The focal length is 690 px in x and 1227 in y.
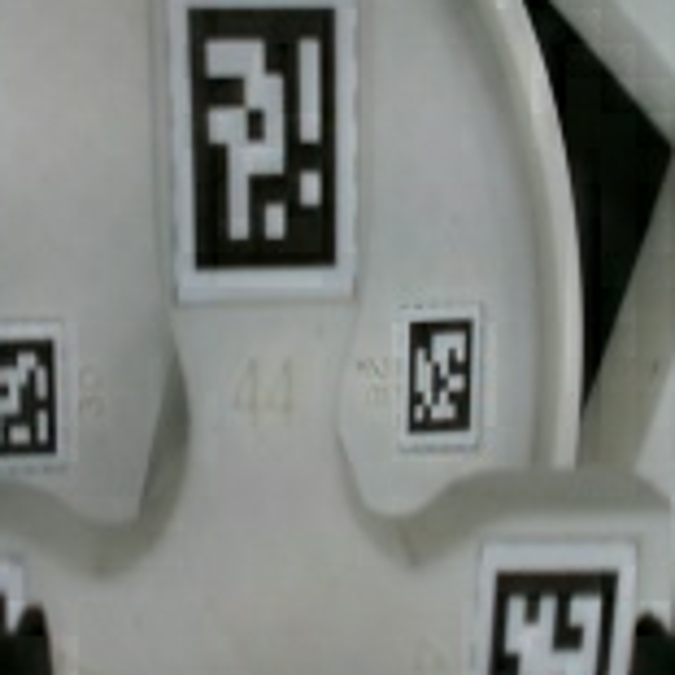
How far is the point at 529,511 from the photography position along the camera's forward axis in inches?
4.09

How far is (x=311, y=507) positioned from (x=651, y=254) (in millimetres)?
163

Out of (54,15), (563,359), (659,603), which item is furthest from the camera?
(563,359)

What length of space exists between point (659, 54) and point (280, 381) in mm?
144

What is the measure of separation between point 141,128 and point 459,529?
5.03 inches

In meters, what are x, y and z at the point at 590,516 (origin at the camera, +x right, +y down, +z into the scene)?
(0.037, 0.015, 0.105)

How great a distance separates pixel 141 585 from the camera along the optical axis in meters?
0.10

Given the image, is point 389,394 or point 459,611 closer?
point 459,611

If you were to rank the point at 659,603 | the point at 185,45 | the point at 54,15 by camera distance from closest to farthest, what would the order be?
1. the point at 185,45
2. the point at 659,603
3. the point at 54,15

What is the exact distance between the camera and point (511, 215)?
21.4 cm

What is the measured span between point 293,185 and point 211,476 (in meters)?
0.03

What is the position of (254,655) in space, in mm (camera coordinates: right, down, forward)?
(-12, 26, 99)

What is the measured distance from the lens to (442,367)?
21.9 centimetres

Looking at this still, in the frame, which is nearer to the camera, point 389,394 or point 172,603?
point 172,603

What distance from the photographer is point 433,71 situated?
0.21 m

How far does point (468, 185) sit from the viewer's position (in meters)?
0.21

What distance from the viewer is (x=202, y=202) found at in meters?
0.09

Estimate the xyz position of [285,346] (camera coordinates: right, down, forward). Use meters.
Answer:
(-0.007, 0.001, 0.095)

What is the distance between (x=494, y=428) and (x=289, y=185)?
146 millimetres

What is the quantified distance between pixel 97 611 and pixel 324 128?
0.05 metres

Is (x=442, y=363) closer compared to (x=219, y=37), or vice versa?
(x=219, y=37)

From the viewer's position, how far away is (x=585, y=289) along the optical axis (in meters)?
0.23

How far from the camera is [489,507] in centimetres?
10.6
